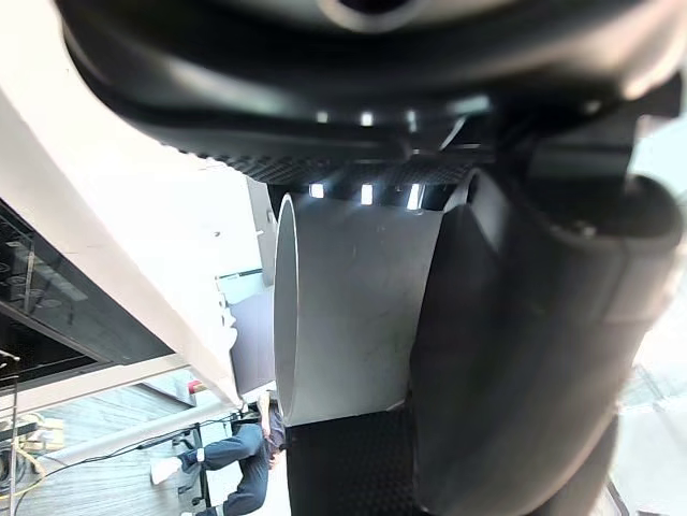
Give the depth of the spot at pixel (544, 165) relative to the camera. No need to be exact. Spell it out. five centimetres
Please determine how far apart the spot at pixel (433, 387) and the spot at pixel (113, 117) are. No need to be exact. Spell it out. forty-two centimetres
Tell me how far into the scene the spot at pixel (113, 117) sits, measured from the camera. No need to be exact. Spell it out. thirty-three centimetres
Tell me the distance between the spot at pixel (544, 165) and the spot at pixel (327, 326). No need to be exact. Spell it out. six centimetres
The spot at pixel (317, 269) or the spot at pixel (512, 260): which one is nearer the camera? the spot at pixel (512, 260)
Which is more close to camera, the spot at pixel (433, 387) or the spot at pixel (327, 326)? the spot at pixel (433, 387)
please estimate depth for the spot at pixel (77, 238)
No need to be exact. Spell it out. twenty-three centimetres
